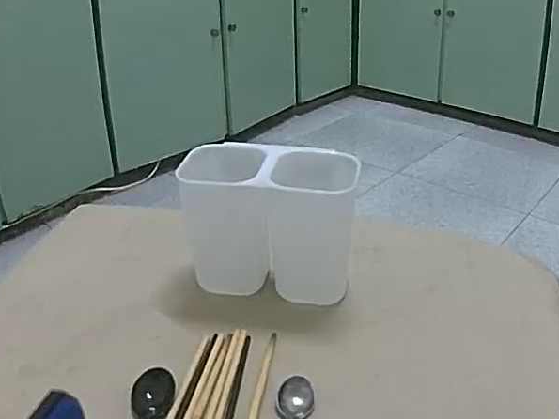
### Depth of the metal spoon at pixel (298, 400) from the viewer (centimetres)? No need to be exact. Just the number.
41

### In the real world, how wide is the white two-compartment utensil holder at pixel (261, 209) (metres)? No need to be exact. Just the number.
0.14

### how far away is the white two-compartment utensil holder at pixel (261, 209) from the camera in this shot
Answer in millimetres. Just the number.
471

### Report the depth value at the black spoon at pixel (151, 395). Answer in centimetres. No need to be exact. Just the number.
41

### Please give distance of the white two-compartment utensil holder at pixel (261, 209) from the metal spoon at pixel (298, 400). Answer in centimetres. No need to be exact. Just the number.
16

